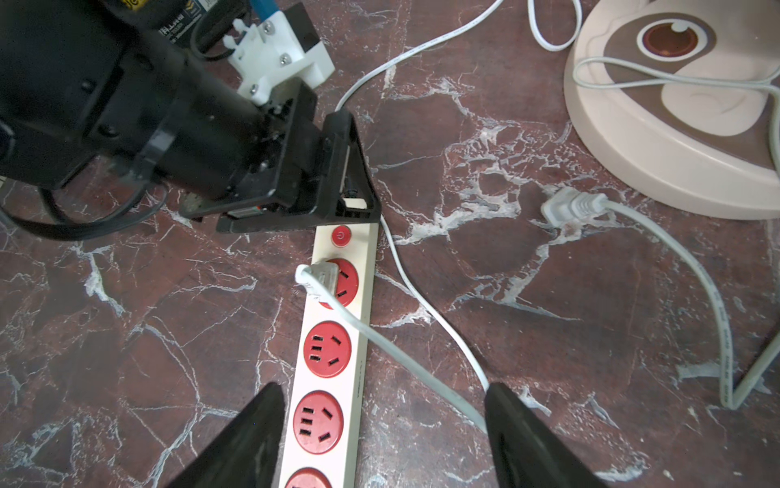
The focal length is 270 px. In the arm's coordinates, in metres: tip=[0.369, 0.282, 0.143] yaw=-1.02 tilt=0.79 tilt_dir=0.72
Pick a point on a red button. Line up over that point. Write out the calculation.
Red button: pixel (341, 235)
Going straight down, the gripper lands at: (413, 363)
Offset right in the picture ≈ -0.054 m
Offset up in the picture ≈ 0.092 m
Picture right, in the arm's axes = (cos(yaw), sin(yaw)) = (cos(-1.02), sin(-1.02)) = (0.523, -0.852)
Picture up, in the arm's axes = (-sin(yaw), cos(yaw)) = (0.852, 0.523)
Move = offset right * picture right + offset up * picture up = -0.054 * (0.523, -0.852) + 0.092 * (0.852, 0.523) = (0.050, 0.094) m
Target = tip + move = (0.369, 0.282) + (0.050, 0.094) = (0.419, 0.376) m
Distance to move = sqrt(0.050^2 + 0.094^2) = 0.106 m
Lined up before moving (within 0.02 m)? 0.106 >= 0.02, so no
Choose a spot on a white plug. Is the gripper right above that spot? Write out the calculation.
White plug: pixel (319, 276)
Going straight down, the gripper lands at: (413, 363)
Offset right in the picture ≈ -0.062 m
Offset up in the picture ≈ 0.057 m
Picture right, in the arm's axes = (cos(yaw), sin(yaw)) = (cos(-1.02), sin(-1.02)) = (0.523, -0.852)
Picture up, in the arm's axes = (-sin(yaw), cos(yaw)) = (0.852, 0.523)
Move = offset right * picture right + offset up * picture up = -0.062 * (0.523, -0.852) + 0.057 * (0.852, 0.523) = (0.016, 0.083) m
Target = tip + move = (0.369, 0.282) + (0.016, 0.083) = (0.385, 0.365) m
Distance to move = sqrt(0.016^2 + 0.083^2) = 0.085 m
Lined up (within 0.02 m)? 0.085 >= 0.02, so no
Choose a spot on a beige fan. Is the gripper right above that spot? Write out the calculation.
Beige fan: pixel (675, 126)
Going straight down, the gripper lands at: (413, 363)
Offset right in the picture ≈ 0.195 m
Offset up in the picture ≈ 0.153 m
Picture right, in the arm's axes = (cos(yaw), sin(yaw)) = (cos(-1.02), sin(-1.02)) = (0.523, -0.852)
Picture up, in the arm's axes = (-sin(yaw), cos(yaw)) = (0.852, 0.523)
Move = offset right * picture right + offset up * picture up = 0.195 * (0.523, -0.852) + 0.153 * (0.852, 0.523) = (0.232, -0.086) m
Target = tip + move = (0.369, 0.282) + (0.232, -0.086) = (0.601, 0.196) m
Distance to move = sqrt(0.232^2 + (-0.086)^2) = 0.247 m
Lined up (within 0.02 m)? 0.247 >= 0.02, so no
